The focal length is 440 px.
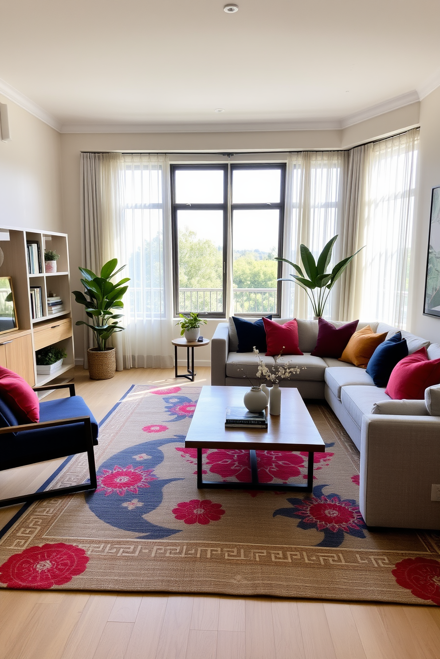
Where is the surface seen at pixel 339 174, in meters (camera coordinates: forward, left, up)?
(5.66, -1.55, 2.01)

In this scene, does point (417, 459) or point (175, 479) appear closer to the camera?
point (417, 459)

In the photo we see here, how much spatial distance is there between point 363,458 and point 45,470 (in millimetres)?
2196

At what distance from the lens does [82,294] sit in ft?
17.8

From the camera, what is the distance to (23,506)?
8.69 ft

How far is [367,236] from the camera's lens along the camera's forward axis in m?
5.47

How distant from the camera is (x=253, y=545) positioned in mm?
2275

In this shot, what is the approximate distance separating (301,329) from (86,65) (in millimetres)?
3348

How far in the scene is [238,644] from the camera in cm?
171

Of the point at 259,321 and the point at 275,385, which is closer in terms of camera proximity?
the point at 275,385

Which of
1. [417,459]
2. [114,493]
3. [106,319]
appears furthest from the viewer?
[106,319]

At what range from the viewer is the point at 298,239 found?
579cm

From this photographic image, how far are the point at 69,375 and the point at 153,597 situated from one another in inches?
159

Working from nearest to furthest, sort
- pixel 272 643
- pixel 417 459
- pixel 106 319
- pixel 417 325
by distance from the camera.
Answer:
1. pixel 272 643
2. pixel 417 459
3. pixel 417 325
4. pixel 106 319

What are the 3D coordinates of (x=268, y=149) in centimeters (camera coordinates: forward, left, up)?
(559, -62, 231)

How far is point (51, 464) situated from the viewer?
324cm

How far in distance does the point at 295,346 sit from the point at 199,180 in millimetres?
2767

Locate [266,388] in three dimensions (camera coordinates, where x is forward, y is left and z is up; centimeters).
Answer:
(326, -35, -44)

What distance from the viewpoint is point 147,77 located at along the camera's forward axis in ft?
13.3

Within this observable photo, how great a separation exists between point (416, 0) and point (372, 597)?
3.45 metres

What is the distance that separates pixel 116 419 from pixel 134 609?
2324 millimetres

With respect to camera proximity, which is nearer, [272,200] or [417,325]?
[417,325]

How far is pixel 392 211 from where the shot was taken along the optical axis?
500 cm
